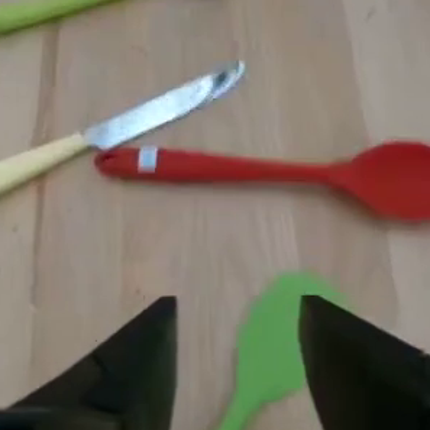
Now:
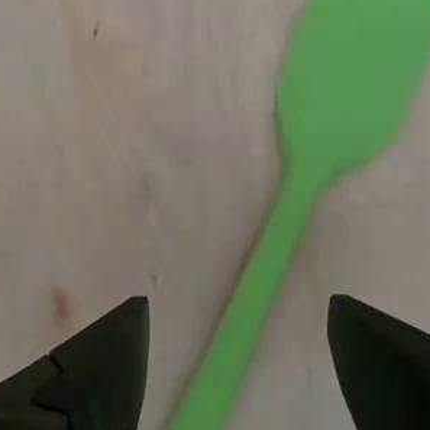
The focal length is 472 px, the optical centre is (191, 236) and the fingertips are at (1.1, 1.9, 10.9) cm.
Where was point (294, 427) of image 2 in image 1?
out of view
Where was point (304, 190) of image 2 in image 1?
[245, 405]
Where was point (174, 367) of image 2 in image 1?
out of view
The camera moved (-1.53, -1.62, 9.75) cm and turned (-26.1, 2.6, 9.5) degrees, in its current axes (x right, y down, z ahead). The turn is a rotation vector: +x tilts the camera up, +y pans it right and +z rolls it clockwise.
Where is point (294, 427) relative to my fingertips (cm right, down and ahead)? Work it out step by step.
Match in image 1: out of view, so can't triangulate
Estimated depth ~ 15.6 cm
Right of the camera = (x - centre x) * depth / focal length = (294 - 191) * 15.6 / 472 = 3.4 cm
Down from the camera = (y - centre y) * depth / focal length = (427 - 236) * 15.6 / 472 = 6.3 cm
From the fingertips = (right, down, depth) - fingertips = (3.4, 6.3, 15.6) - (1.1, 1.9, 10.9) = (2.3, 4.4, 4.7) cm
Between the fingers? no
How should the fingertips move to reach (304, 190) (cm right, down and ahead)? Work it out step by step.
Match in image 1: (245, 405)
Lens distortion: small
Without the rotation = (245, 405) rotated by (26.1, -2.6, -9.5) degrees = (229, 175)
Shift in x = 229 - 304 = -75 px
Pixels from centre = 229 - 191 = 38 px
Depth = (focal length * move right - pixels from centre * move ahead) / shift = (472 * (-1.53) - 38 * 9.75) / (-75) = (-722.16 - 370.5) / (-75) = -1092.66 / (-75) = 14.6 cm
Right of the camera = (x - centre x) * depth / focal length = (304 - 191) * 14.6 / 472 = 3.5 cm
Down from the camera = (y - centre y) * depth / focal length = (190 - 236) * 14.6 / 472 = -1.4 cm
From the fingertips = (right, down, depth) - fingertips = (3.5, -1.4, 14.6) - (1.1, 1.9, 10.9) = (2.4, -3.3, 3.7) cm
Between the fingers? no
